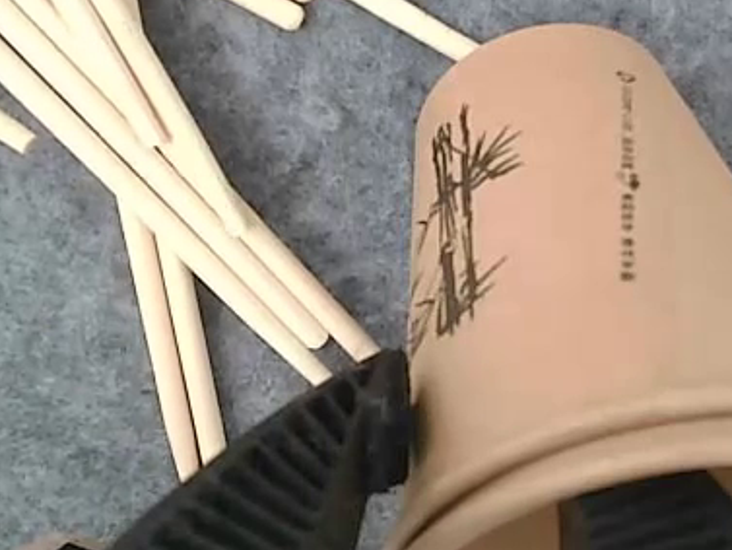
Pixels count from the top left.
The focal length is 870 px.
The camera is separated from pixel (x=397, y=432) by 11.6 cm.
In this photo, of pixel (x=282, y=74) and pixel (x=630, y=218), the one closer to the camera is pixel (x=630, y=218).
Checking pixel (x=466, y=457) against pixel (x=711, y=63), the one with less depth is pixel (x=466, y=457).
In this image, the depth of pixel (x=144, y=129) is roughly 17.6 cm.
